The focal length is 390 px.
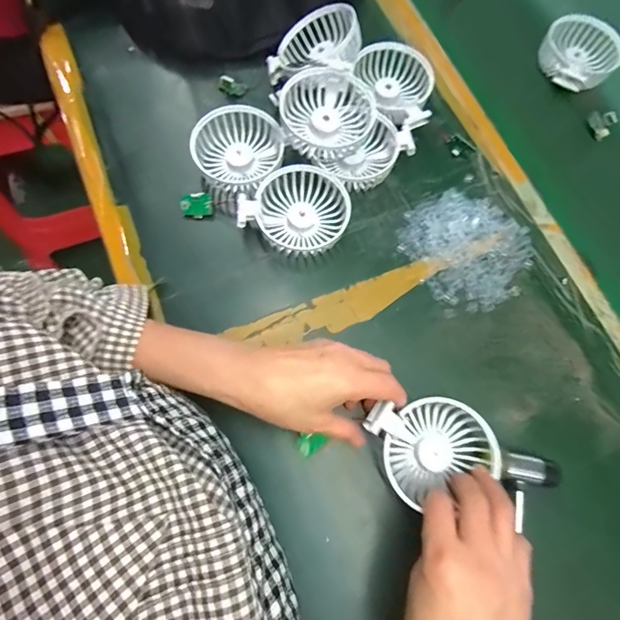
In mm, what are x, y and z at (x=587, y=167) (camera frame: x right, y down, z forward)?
(375, -192, 531)

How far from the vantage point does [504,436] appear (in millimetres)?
352

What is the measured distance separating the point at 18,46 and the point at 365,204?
670 mm

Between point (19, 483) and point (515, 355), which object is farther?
point (515, 355)

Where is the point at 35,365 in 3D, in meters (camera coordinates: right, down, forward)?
(-0.148, 0.030, 0.211)

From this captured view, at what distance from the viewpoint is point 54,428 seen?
0.190m

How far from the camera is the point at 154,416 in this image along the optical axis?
233 mm

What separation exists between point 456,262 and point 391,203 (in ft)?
0.299

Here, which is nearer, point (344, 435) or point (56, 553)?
point (56, 553)

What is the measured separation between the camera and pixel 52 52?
0.452 meters

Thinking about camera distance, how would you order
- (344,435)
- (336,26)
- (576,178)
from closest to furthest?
(344,435) → (336,26) → (576,178)

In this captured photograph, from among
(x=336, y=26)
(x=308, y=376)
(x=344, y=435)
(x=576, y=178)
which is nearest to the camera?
(x=308, y=376)

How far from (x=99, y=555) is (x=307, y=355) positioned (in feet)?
0.540

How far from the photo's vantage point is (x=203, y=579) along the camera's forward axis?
193 millimetres

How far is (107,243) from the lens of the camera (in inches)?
15.21

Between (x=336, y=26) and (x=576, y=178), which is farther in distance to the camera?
(x=576, y=178)

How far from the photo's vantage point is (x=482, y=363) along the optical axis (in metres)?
0.374

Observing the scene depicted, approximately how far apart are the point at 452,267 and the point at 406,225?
0.063m

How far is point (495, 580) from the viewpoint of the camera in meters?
0.250

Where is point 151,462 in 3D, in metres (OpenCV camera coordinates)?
(-0.085, 0.081, 0.210)

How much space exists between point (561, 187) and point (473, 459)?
436mm

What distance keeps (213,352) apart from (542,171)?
1.757 ft

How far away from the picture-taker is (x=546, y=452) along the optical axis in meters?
0.347
